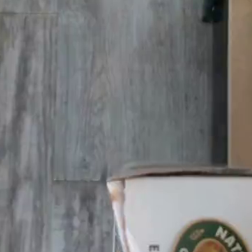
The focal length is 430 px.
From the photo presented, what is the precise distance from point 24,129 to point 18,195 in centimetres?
6.8

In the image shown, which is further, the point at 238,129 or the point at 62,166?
the point at 62,166

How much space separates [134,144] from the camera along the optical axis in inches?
17.46

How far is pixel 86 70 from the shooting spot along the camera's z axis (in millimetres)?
457

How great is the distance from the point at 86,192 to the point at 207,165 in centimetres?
12.5

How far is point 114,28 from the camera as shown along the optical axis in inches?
18.30

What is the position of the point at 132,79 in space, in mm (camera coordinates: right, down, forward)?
(7, -49, 455)

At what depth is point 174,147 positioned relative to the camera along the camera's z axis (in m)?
0.443

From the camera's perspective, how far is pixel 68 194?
435 millimetres

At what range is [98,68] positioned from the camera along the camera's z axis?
0.457 meters

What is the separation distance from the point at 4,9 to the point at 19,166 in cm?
17.1

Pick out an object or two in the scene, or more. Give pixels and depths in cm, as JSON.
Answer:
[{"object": "tan deck", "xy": [245, 96], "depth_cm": 37.2}]

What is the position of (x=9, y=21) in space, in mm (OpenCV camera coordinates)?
(-125, -111, 466)

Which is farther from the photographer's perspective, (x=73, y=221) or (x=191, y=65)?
(x=191, y=65)

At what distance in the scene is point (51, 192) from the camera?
435 mm

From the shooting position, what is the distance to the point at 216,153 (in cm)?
42.3

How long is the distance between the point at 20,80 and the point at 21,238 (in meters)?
0.162

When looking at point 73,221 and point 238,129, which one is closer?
point 238,129
